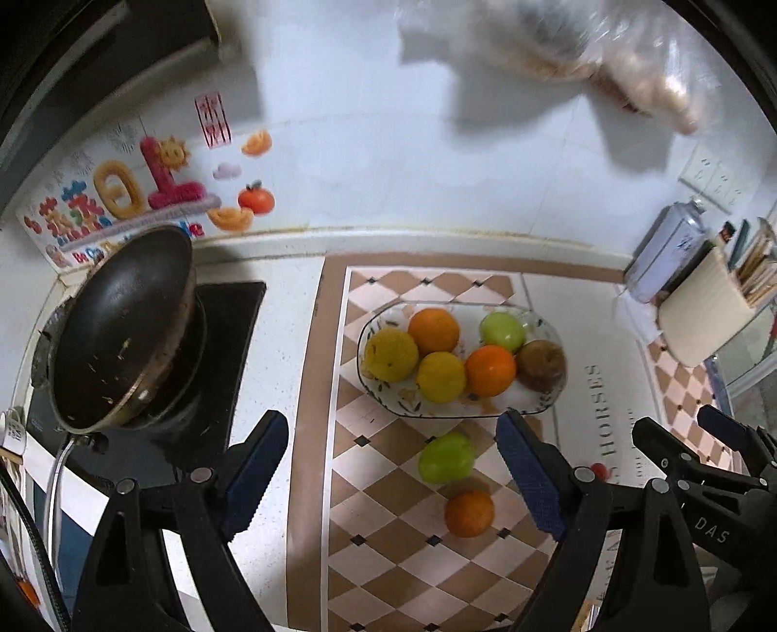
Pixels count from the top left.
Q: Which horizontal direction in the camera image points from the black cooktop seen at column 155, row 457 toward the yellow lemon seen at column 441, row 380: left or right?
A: right
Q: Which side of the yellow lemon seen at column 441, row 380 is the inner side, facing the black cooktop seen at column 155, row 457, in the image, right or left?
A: left
